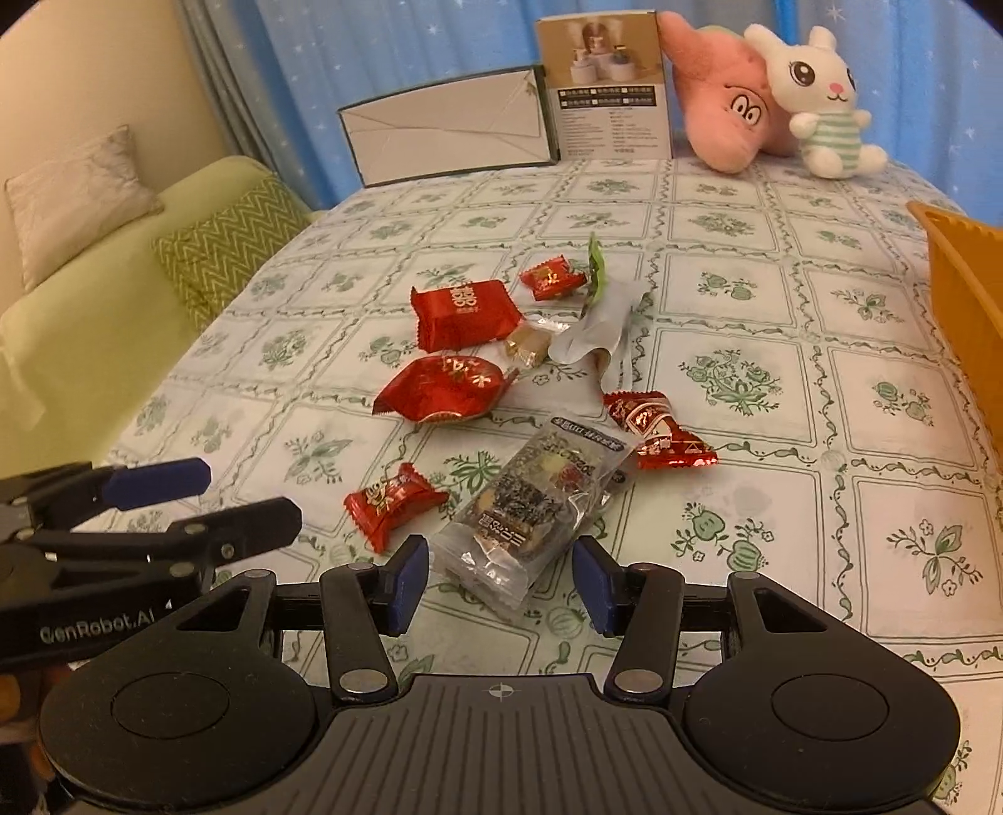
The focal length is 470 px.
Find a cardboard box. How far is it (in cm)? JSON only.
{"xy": [603, 69], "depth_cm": 37.9}
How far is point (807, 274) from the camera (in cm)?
25.0
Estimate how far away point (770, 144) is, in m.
0.390
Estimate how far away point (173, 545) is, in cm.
10.6
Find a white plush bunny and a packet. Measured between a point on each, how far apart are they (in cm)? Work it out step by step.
White plush bunny: pixel (820, 97), depth ~ 29.1 cm
Packet: pixel (531, 510), depth ~ 16.2 cm
Gap across the image ~ 47.5 cm
Depth gap = 29.1 - 16.2 = 12.9 cm
Total distance = sqrt(gap across the image**2 + depth gap**2) = sqrt(47.5**2 + 12.9**2) = 49.2 cm
